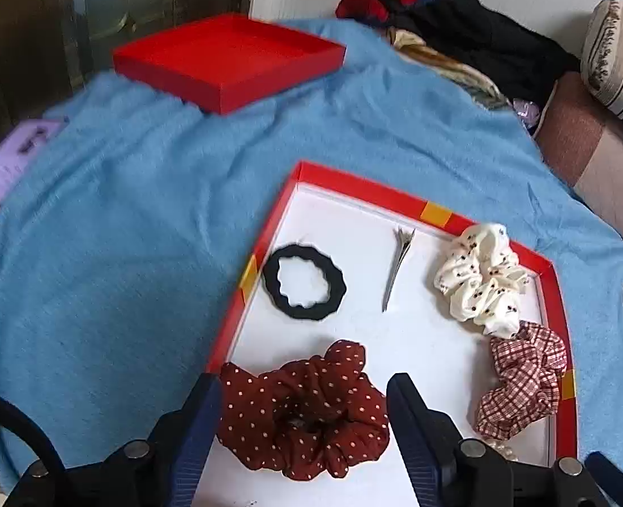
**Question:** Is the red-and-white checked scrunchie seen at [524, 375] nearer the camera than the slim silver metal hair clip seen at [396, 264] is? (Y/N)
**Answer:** Y

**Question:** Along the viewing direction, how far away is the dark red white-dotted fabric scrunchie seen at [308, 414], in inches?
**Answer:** 5.9 inches

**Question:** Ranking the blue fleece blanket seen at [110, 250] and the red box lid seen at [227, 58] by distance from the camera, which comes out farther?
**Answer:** the red box lid

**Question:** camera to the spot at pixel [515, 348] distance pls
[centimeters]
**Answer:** 20.3 centimeters

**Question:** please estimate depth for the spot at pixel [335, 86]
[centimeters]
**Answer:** 44.2 centimeters

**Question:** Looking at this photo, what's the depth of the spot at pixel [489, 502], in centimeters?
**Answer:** 5.0 centimeters

